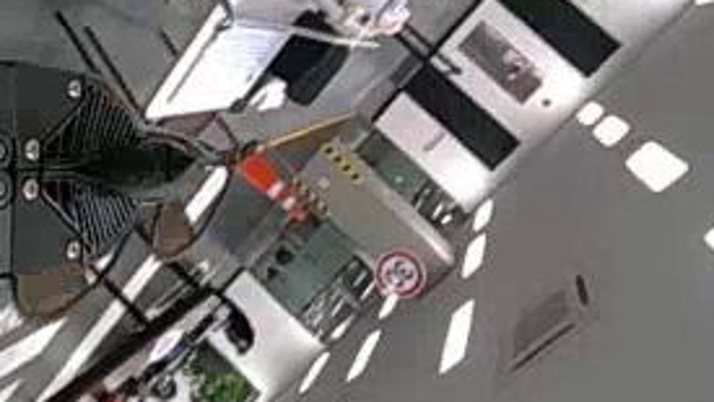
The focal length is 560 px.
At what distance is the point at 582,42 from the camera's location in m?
8.07

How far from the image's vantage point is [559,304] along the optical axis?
415.6cm

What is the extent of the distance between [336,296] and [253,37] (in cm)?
849.4

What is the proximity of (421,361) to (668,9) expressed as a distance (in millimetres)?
5761

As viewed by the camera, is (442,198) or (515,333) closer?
(515,333)

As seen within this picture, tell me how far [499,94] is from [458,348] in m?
4.58

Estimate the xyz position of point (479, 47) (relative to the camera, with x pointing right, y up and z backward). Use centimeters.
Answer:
(180.7, 229.7, -839.7)

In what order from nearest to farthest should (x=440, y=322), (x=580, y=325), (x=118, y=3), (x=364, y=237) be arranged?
(x=118, y=3) < (x=580, y=325) < (x=440, y=322) < (x=364, y=237)

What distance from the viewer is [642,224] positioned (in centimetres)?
409.3

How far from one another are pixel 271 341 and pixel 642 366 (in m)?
7.00

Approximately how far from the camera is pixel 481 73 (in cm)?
849.2

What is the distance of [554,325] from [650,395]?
1266mm

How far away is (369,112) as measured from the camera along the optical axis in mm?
9082

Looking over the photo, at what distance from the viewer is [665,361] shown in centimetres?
280.5

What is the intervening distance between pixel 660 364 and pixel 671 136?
2749 mm

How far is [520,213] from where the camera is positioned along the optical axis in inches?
274.52

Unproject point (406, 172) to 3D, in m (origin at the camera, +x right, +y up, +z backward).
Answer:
(0.788, 0.478, -9.268)

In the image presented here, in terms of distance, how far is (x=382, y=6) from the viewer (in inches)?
54.52

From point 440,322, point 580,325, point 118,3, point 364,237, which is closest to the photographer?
point 118,3

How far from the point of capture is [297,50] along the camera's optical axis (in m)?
1.44

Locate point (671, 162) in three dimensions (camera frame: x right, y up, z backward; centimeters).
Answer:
(241.4, 30.8, -446.9)

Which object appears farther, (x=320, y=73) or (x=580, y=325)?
(x=580, y=325)

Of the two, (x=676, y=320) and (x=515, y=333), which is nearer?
(x=676, y=320)
